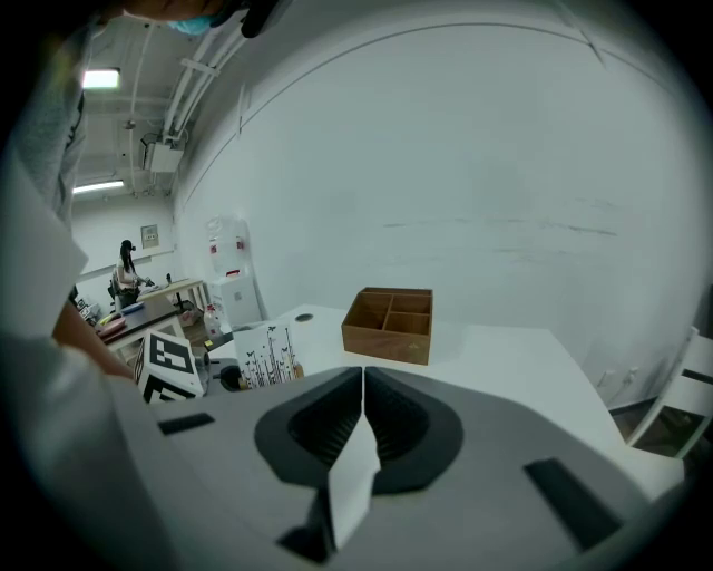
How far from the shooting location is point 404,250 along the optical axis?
2.140 feet

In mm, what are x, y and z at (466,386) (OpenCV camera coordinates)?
(189, 183, 243)

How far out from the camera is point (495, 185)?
438 mm

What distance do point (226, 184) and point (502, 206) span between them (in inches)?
76.93

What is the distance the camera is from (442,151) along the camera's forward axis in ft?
1.58

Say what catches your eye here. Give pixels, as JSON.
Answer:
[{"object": "white water dispenser", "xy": [228, 283]}]

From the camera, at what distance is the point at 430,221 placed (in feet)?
1.90

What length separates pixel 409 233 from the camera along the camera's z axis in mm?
627

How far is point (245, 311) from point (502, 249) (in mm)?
1591

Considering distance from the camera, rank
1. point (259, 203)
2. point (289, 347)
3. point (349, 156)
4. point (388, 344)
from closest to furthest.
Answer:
point (289, 347) → point (388, 344) → point (349, 156) → point (259, 203)

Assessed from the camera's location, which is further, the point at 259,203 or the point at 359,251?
the point at 259,203

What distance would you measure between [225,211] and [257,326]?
1.65 m

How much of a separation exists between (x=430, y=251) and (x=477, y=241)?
0.17 m

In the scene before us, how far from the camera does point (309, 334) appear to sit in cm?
47.3

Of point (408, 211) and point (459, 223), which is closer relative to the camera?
point (459, 223)

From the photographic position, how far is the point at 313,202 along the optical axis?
0.79 metres

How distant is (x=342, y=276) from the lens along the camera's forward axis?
2.689 ft

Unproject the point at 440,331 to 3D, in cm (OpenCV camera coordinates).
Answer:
(21.6, 13.0, 41.7)
